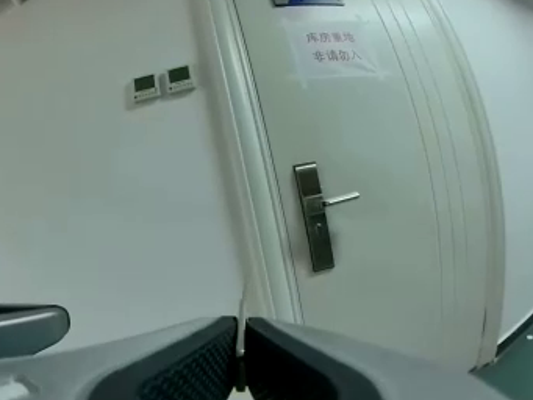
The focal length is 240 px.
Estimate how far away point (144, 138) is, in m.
0.646
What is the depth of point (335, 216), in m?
0.683
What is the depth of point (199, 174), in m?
0.655
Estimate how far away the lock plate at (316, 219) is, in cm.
71.8
